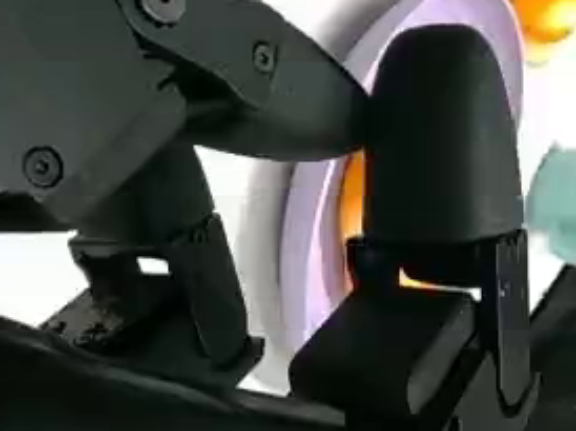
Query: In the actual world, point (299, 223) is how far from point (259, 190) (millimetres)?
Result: ~21 mm
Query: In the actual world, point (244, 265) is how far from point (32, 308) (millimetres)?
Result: ~90 mm
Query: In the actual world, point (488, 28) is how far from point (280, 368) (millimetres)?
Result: ~181 mm
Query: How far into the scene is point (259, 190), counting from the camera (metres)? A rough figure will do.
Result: ~0.30 m
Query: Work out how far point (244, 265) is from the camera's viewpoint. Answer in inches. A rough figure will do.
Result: ~12 in
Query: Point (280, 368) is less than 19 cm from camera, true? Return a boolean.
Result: false
